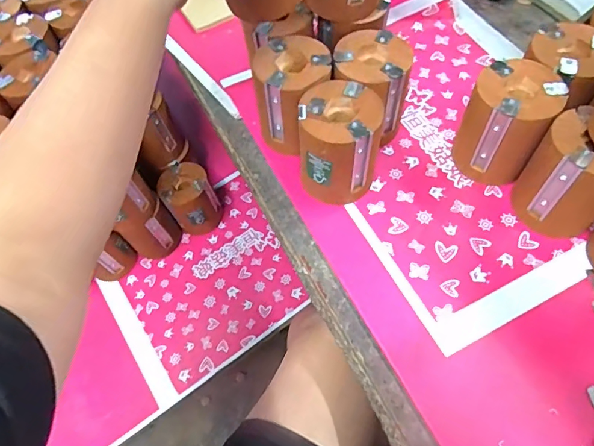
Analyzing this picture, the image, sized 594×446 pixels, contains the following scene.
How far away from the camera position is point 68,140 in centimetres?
24.1

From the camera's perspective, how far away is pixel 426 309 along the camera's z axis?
0.395 m

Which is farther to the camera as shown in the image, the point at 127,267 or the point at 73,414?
the point at 127,267

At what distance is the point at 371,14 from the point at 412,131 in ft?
0.447

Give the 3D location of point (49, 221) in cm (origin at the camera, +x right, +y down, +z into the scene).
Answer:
(-13.5, -0.1, 23.6)

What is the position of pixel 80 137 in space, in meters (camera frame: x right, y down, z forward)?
(-0.123, -0.049, 0.246)

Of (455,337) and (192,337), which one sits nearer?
(455,337)

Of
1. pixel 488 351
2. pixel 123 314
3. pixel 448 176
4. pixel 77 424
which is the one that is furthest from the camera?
pixel 123 314

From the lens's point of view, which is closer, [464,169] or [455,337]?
[455,337]

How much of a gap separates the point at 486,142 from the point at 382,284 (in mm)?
171

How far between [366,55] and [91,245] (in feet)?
1.073

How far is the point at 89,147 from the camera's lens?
250mm

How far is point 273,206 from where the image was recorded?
1.543ft

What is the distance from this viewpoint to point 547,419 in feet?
1.135

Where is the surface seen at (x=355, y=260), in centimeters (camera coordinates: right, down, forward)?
(5.8, 3.7, 42.6)

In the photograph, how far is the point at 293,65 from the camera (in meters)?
0.440

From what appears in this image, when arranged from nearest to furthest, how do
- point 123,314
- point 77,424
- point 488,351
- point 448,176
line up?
1. point 488,351
2. point 448,176
3. point 77,424
4. point 123,314

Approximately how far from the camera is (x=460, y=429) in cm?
34.5

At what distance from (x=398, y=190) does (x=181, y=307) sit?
388 millimetres

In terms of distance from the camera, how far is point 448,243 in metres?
0.427

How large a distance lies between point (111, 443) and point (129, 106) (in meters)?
0.505

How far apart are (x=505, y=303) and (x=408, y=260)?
0.094 m

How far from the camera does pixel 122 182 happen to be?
275 mm
